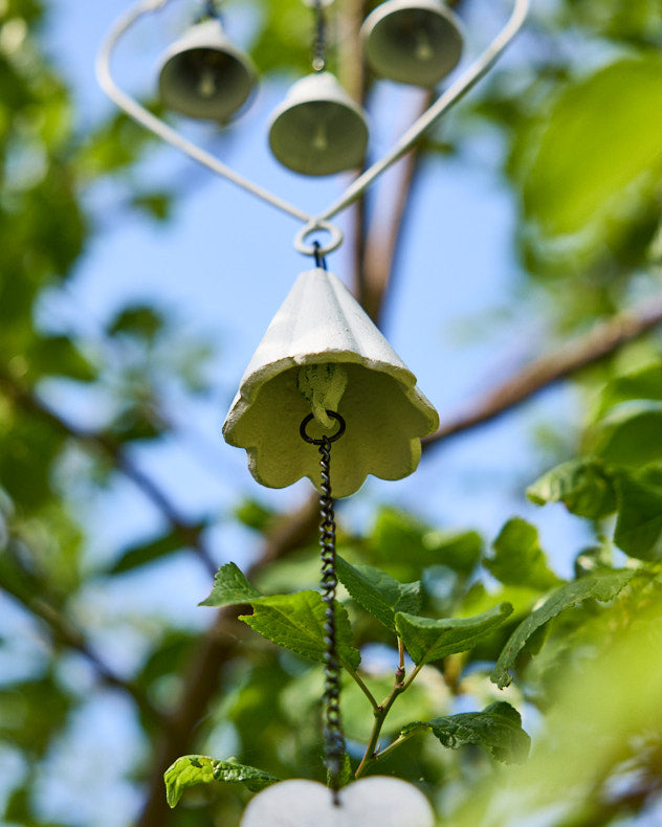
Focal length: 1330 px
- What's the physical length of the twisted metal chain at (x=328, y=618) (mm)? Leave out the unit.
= 100
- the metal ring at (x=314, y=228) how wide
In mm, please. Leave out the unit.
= 13
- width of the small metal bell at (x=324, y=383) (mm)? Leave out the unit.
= 62
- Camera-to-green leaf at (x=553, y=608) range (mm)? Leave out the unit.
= 364
